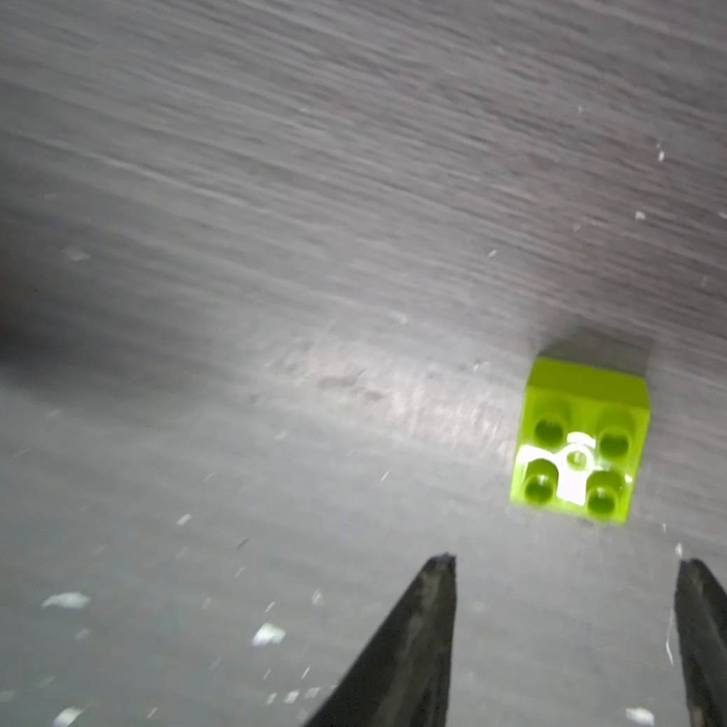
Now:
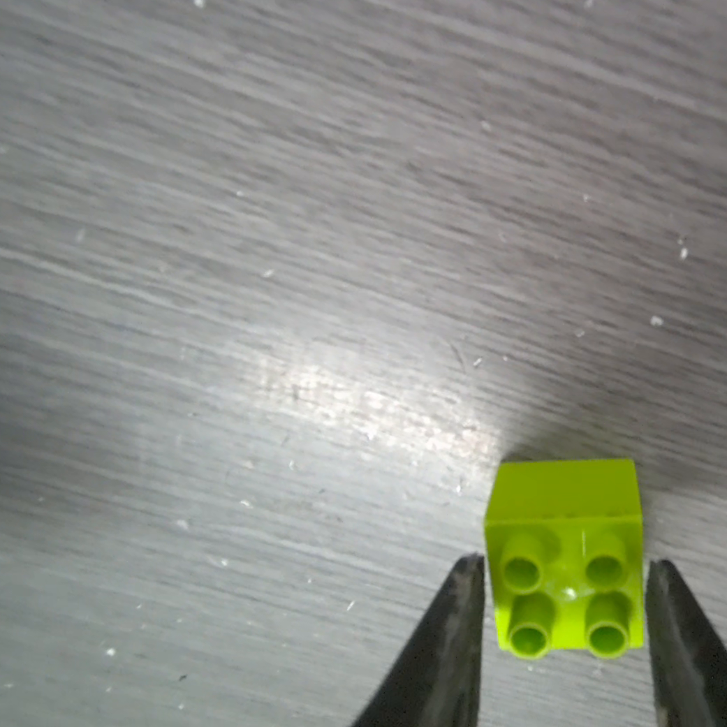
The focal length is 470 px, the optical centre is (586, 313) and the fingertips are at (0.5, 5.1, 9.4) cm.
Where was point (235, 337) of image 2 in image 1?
[295, 233]
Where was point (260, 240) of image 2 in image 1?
[318, 150]
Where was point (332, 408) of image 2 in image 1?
[374, 295]
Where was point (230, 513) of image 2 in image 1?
[287, 390]
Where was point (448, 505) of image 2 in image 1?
[467, 383]
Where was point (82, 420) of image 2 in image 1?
[170, 308]
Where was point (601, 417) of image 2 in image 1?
[595, 302]
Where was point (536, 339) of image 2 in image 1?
[540, 232]
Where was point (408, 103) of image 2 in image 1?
[438, 32]
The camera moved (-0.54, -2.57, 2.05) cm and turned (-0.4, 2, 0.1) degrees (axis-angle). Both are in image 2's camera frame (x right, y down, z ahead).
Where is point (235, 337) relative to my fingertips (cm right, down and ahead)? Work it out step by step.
In image 1: (295, 233)
Lens distortion: small
Without the rotation = (295, 233) rotated by (0.4, -2, -0.1) degrees = (271, 228)
Disparity in y = 228 - 337 = -109 px
Pixels from centre = 228 - 313 = -85 px
Depth = (focal length * move down - pixels from centre * move ahead) / disparity = (470 * (-2.57) - (-85) * 2.05) / (-109) = (-1207.9 - (-174.25)) / (-109) = -1033.65 / (-109) = 9.5 cm
Right of the camera = (x - centre x) * depth / focal length = (235 - 586) * 9.5 / 470 = -7.1 cm
Down from the camera = (y - centre y) * depth / focal length = (337 - 313) * 9.5 / 470 = 0.5 cm
From the fingertips = (right, down, depth) - fingertips = (-7.1, 0.5, 9.5) - (0.5, 5.1, 9.4) = (-7.6, -4.6, 0.1) cm
Between the fingers? no
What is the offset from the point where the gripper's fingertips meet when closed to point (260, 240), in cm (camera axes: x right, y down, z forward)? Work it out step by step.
In image 1: (318, 150)
Lens distortion: small, but non-square pixels can throw off triangulation
Estimated depth ≈ 9.7 cm
Right of the camera = (x - centre x) * depth / focal length = (260 - 586) * 9.7 / 470 = -6.7 cm
Down from the camera = (y - centre y) * depth / focal length = (240 - 313) * 9.7 / 470 = -1.5 cm
From the fingertips = (right, down, depth) - fingertips = (-6.7, -1.5, 9.7) - (0.5, 5.1, 9.4) = (-7.2, -6.6, 0.3) cm
Between the fingers? no
